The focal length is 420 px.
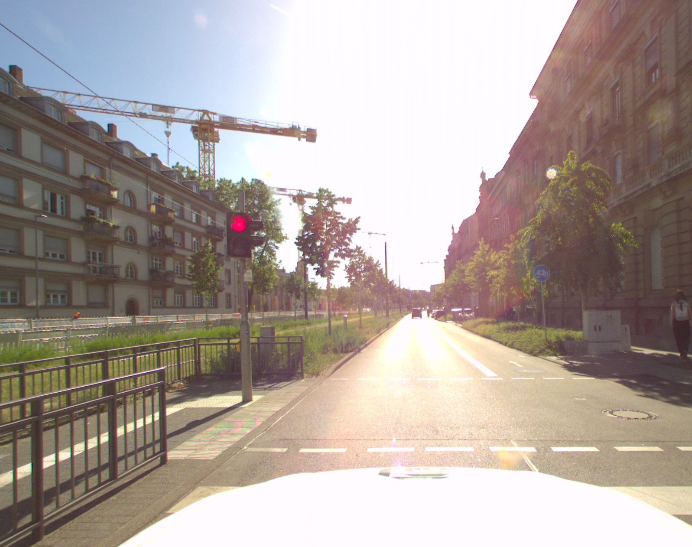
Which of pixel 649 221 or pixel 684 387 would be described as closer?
pixel 684 387

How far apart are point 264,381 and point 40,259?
29082 mm

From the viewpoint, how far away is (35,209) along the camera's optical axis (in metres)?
31.8

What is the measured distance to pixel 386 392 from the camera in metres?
7.63

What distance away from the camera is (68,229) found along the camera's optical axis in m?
34.1

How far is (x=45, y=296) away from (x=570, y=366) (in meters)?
33.8

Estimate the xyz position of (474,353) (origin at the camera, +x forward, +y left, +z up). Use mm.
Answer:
(14513, -4697, -2841)

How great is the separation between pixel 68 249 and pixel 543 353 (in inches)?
1336

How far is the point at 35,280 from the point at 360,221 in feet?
81.4

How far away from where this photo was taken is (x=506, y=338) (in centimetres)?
1806

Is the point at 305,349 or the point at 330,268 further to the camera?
the point at 330,268

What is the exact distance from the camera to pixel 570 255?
1354 centimetres

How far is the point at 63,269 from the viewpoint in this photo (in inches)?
1322

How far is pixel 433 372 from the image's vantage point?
32.3ft

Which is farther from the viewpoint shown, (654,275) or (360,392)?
(654,275)

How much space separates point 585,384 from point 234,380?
759 centimetres

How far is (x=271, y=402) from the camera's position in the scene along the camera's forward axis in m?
7.13

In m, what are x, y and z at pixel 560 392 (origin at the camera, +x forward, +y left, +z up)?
(7.08, -3.97, -2.14)

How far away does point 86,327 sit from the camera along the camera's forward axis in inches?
892

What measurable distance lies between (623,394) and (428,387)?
3.57 meters

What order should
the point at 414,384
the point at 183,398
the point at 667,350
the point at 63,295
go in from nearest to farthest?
the point at 183,398
the point at 414,384
the point at 667,350
the point at 63,295

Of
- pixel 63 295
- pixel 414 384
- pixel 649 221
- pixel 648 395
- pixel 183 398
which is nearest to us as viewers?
pixel 648 395

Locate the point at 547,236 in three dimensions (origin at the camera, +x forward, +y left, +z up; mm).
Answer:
(15507, -7879, 1453)
